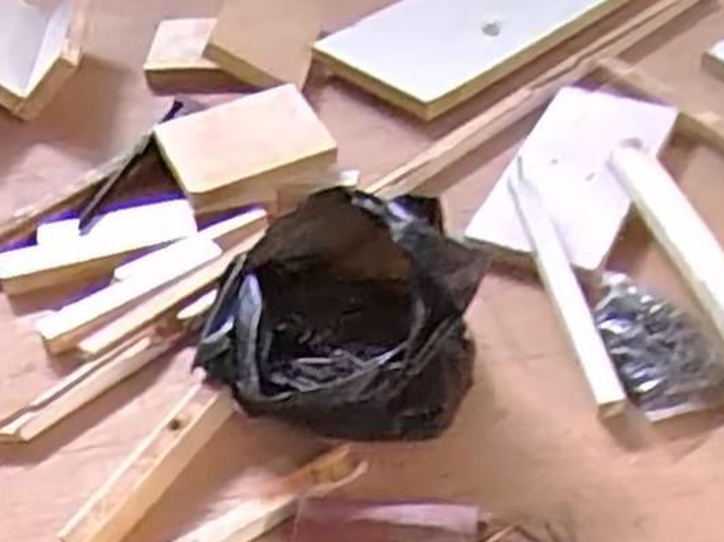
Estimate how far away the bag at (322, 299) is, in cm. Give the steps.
Opposite edges: (197, 342), (474, 342)
Actual span ~ 18.1 cm
Span in the image = 474 - 197 = 277 px
Focal length ~ 1000 px
Distance = focal length * actual span / span in the image = 1000 * 18.1 / 277 = 65.3 cm
